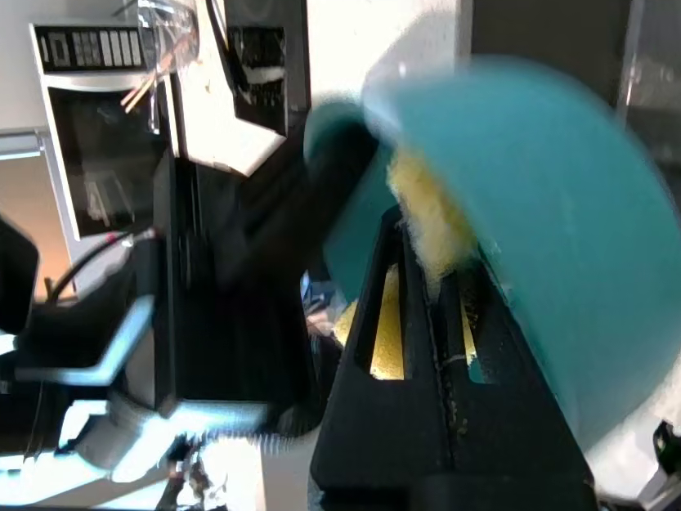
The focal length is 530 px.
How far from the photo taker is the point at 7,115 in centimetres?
145.8

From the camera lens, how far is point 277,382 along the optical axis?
0.179 metres

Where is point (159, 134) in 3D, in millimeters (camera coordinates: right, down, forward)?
(-436, -293, 1294)

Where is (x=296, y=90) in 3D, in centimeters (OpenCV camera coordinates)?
(-6.0, -22.7, 72.4)

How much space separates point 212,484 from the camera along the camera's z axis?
6.612 ft

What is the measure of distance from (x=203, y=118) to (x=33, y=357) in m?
0.940

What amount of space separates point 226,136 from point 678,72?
29.10 inches

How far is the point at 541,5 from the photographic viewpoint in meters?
0.451

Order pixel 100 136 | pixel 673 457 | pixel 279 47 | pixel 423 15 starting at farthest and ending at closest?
pixel 100 136
pixel 673 457
pixel 279 47
pixel 423 15

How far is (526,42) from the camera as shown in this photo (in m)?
0.458

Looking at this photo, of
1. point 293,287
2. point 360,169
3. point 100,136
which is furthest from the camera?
point 100,136

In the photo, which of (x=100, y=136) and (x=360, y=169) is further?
(x=100, y=136)

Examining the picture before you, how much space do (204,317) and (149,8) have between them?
3.873ft

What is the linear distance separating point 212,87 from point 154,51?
0.995 ft

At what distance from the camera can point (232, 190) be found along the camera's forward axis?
195 millimetres

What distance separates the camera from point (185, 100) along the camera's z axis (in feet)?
3.820

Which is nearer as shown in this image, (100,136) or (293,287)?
(293,287)

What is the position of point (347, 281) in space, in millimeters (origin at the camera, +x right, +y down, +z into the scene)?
(3, 9, 188)

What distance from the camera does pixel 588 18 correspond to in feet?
1.562

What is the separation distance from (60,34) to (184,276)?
1241 mm

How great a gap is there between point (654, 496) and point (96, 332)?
3.720 ft

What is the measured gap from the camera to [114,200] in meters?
1.281

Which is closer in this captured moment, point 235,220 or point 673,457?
point 235,220
